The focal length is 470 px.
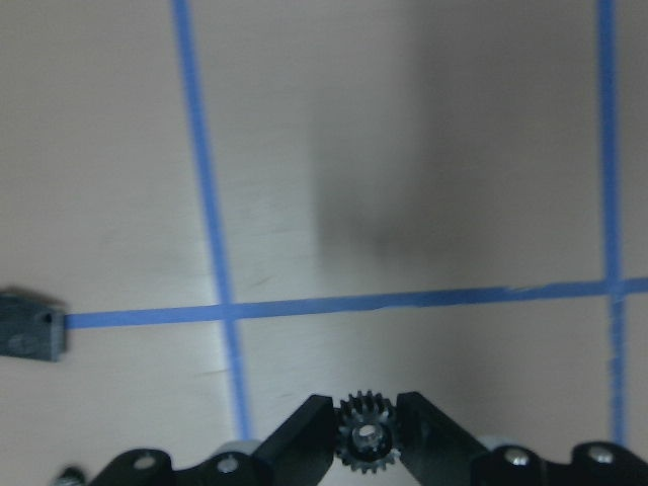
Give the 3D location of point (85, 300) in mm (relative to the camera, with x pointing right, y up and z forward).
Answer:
(-155, -36, 301)

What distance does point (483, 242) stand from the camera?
286 mm

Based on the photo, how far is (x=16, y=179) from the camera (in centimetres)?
29.1

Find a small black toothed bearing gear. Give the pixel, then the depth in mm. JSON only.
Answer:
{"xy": [367, 441], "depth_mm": 146}

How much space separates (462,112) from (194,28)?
0.163 meters

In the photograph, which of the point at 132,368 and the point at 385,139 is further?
the point at 132,368

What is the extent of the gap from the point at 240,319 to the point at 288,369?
4.5 centimetres

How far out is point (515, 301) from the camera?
0.291 meters

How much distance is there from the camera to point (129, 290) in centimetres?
29.9

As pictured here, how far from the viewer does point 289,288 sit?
295mm

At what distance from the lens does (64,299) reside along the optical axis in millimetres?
302

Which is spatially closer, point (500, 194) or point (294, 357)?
point (500, 194)

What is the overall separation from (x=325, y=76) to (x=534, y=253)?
0.164m

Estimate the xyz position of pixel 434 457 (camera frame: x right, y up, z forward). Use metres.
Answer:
(0.026, -0.050, 0.111)

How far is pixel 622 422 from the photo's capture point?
0.300 meters

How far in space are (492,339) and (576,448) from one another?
195 millimetres

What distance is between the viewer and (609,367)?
29.5cm
